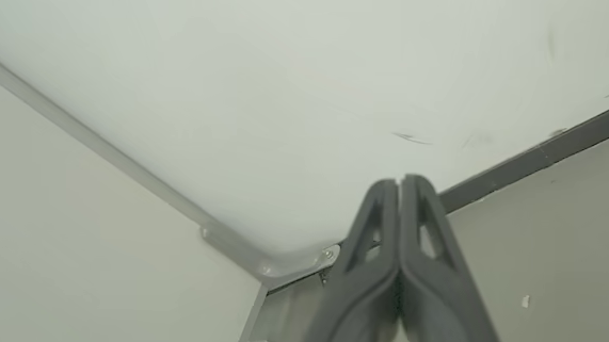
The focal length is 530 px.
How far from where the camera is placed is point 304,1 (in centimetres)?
67.6

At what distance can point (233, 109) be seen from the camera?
2.729 ft

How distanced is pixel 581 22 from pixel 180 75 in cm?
55.8

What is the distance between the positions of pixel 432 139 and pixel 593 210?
0.816ft

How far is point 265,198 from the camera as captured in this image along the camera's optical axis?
962 mm

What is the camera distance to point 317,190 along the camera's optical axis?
91.4 cm

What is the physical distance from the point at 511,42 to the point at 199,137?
51.0 centimetres

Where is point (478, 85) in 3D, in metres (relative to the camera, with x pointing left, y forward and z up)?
(-0.237, 0.698, 0.117)

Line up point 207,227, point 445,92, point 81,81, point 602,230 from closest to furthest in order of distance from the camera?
point 602,230 < point 445,92 < point 81,81 < point 207,227

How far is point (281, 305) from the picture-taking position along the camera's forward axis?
1110mm

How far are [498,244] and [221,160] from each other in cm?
47.4

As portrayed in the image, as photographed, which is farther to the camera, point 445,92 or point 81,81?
point 81,81

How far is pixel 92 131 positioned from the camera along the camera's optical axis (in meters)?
0.940

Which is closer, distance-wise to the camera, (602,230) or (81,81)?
(602,230)

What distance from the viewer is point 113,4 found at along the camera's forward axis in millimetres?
750

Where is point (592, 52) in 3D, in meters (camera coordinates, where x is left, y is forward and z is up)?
(-0.362, 0.624, 0.150)

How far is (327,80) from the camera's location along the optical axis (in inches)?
29.57

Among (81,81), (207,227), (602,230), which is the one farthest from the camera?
(207,227)

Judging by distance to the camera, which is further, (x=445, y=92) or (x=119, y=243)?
(x=119, y=243)

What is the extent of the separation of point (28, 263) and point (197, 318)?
0.909 feet

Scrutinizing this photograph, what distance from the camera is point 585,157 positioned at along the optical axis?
28.00 inches

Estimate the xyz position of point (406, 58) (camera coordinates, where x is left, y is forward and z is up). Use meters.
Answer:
(-0.137, 0.694, 0.151)

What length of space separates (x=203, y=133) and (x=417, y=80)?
0.366m
